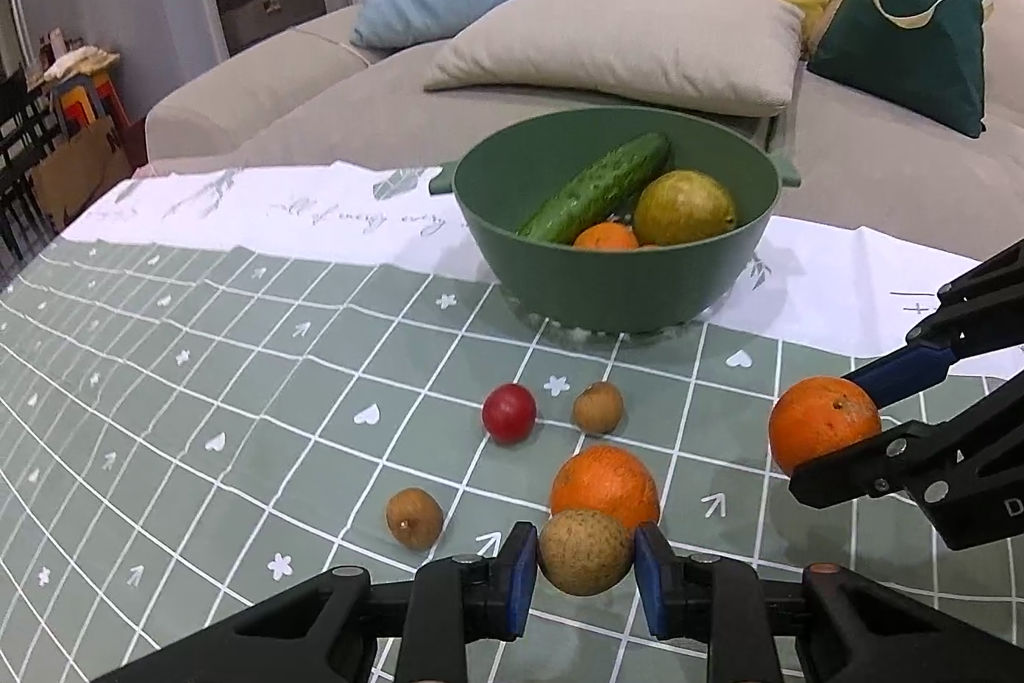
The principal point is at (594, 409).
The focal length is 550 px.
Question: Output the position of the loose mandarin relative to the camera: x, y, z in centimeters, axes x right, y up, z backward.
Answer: (0.6, -3.2, -21.3)

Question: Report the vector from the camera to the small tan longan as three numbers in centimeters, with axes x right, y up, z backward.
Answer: (-7.6, -4.9, -22.6)

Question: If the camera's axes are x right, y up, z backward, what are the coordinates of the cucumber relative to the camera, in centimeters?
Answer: (0.6, 14.3, -33.9)

